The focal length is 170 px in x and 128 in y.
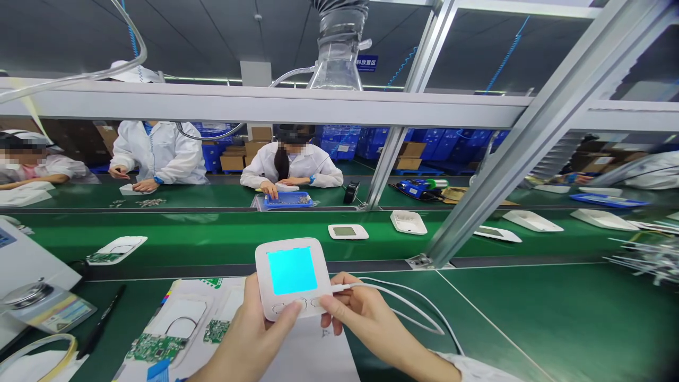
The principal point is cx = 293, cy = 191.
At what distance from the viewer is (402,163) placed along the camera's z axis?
150.22 inches

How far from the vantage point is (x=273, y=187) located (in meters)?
0.80

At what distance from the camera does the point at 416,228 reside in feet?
2.08

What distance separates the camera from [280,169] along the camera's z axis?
99.9 cm

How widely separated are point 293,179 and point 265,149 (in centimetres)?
27.9

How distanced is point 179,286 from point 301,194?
2.098ft

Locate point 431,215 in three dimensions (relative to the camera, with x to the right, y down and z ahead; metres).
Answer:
(0.814, 0.184, 0.996)

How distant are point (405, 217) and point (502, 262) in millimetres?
283

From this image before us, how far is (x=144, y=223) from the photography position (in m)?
1.36

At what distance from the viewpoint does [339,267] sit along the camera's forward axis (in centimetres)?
47.8

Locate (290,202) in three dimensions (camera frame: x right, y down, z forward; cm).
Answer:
(-0.8, 6.8, 80.2)

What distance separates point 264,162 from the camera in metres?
1.00

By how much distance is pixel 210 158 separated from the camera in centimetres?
335.3

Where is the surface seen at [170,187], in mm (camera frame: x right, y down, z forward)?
(-768, -30, 1069)

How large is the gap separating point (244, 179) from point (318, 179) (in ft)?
1.38

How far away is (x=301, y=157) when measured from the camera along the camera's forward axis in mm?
981
